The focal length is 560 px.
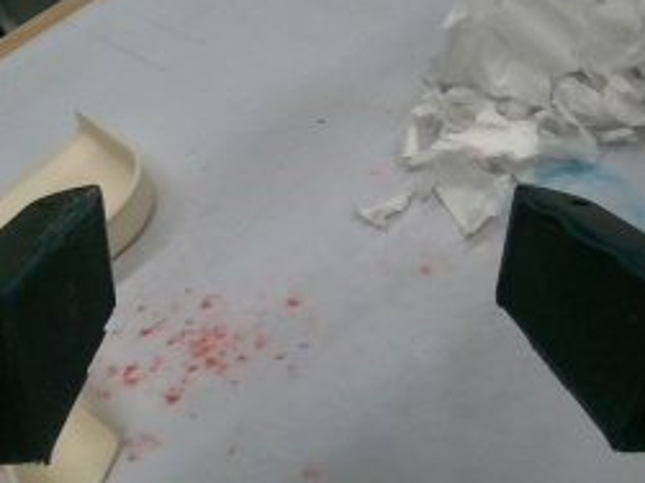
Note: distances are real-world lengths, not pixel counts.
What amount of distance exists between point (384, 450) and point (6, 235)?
111mm

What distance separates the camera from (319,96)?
266mm

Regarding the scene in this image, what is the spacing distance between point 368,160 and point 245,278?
2.79 inches

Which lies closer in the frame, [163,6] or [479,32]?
[479,32]

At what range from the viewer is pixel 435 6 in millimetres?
294

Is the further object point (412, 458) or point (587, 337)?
point (412, 458)

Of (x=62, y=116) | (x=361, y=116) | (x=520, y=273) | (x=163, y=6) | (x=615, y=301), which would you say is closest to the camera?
(x=615, y=301)

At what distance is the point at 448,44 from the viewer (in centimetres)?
21.5

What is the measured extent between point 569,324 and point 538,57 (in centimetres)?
15.3

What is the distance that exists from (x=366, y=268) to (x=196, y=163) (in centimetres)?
10.5

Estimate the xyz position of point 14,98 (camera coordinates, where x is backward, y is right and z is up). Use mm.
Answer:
(-343, -197, 91)

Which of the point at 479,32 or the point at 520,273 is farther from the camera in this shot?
the point at 479,32

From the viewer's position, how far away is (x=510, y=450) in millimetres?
146

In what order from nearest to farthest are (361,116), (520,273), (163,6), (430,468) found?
(520,273)
(430,468)
(361,116)
(163,6)

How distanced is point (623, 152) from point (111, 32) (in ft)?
1.05

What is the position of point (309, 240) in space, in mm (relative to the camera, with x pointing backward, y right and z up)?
(-208, -5, 0)

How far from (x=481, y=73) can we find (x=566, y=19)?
33mm

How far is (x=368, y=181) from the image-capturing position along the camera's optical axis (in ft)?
0.73

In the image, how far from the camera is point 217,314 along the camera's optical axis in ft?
0.64

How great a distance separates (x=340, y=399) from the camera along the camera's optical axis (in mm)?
165

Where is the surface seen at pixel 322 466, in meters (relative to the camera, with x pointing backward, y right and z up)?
(-0.153, 0.000, -0.062)

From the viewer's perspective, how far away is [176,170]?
0.26 m

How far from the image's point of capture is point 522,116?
0.727 feet
